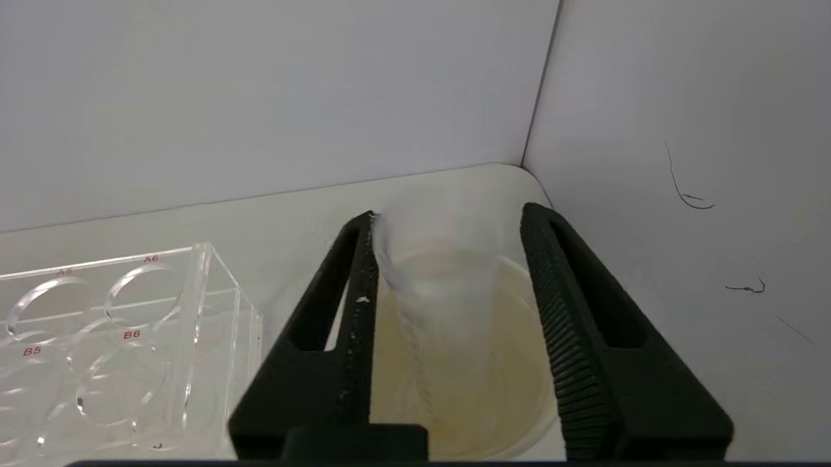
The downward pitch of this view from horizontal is 53°.
